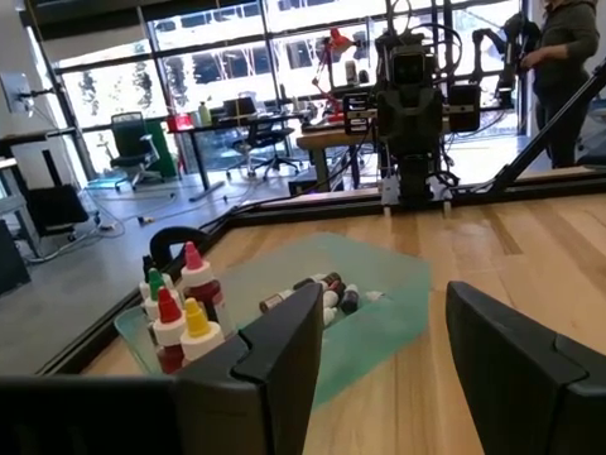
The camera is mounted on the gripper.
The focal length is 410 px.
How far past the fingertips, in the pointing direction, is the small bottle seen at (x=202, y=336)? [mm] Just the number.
137

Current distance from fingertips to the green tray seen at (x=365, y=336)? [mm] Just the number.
248

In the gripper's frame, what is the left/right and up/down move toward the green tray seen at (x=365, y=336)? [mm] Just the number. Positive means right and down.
2, 147

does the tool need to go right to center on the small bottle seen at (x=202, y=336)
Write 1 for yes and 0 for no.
0

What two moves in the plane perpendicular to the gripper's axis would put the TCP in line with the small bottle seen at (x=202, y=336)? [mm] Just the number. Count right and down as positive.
-110, 105

